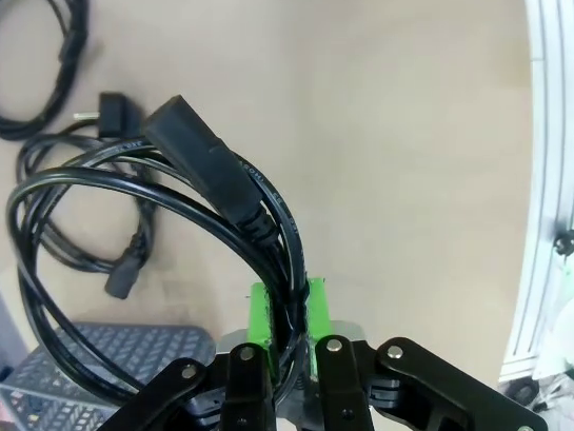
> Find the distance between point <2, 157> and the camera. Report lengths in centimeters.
31.6 centimetres.
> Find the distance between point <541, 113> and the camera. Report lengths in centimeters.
39.1 centimetres.
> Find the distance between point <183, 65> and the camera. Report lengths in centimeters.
27.5 centimetres.
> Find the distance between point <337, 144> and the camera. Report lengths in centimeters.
29.0 centimetres.
